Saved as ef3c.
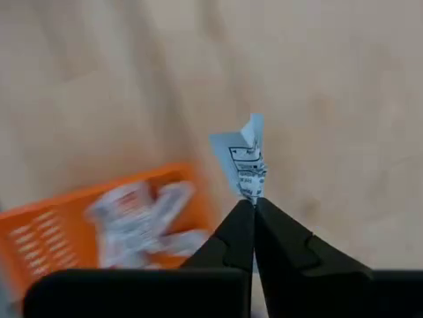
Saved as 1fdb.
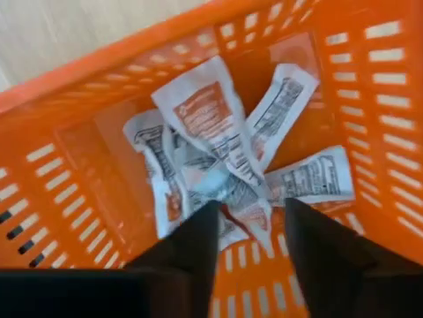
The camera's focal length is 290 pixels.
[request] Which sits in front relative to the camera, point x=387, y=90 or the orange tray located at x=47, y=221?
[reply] point x=387, y=90
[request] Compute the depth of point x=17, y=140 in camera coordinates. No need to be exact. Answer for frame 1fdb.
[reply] about 11 cm
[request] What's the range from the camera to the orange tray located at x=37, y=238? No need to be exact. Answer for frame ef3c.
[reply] about 23 cm
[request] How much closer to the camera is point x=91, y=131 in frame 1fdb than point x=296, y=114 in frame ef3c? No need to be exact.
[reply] 8 cm
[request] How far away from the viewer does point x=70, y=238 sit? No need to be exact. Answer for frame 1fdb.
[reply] about 13 cm
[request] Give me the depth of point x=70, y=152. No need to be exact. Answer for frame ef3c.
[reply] about 24 cm
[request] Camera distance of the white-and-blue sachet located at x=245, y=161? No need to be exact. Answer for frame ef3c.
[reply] about 11 cm
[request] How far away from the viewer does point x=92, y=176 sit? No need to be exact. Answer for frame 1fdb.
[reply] about 14 cm
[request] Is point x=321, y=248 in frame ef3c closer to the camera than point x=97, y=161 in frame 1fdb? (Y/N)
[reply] Y
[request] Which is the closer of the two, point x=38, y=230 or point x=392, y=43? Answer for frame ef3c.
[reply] point x=392, y=43
